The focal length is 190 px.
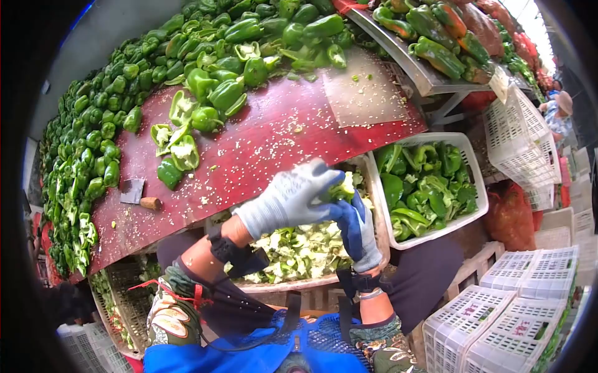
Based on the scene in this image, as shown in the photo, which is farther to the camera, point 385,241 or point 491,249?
point 491,249

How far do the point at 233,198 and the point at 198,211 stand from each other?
4.18 inches

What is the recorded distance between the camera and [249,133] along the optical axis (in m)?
0.468

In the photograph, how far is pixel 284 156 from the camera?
0.461m

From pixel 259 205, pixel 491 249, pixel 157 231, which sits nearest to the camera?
pixel 259 205

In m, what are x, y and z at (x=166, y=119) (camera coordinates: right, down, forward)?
(-0.515, -0.254, 0.472)

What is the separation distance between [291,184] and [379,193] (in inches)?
13.49

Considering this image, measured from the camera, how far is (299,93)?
1.648 ft

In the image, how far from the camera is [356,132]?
1.604 ft

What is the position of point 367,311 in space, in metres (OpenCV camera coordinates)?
(0.095, 0.218, 0.294)

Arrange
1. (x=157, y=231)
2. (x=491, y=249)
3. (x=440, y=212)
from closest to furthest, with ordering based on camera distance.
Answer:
(x=157, y=231) < (x=440, y=212) < (x=491, y=249)

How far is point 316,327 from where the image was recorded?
31.4 centimetres

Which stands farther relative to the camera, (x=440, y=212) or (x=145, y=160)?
(x=440, y=212)

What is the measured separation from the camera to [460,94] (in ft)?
1.507

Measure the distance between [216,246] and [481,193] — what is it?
0.899 meters

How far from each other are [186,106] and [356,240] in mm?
580

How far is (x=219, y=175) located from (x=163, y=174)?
172mm

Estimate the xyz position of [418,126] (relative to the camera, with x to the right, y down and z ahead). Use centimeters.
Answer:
(32.7, -21.0, 52.0)

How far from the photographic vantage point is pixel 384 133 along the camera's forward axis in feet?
1.632

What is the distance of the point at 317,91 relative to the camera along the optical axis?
1.665 feet

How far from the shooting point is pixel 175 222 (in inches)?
16.02

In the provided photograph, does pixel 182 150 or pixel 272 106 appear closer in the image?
pixel 182 150

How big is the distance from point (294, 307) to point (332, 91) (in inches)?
23.35
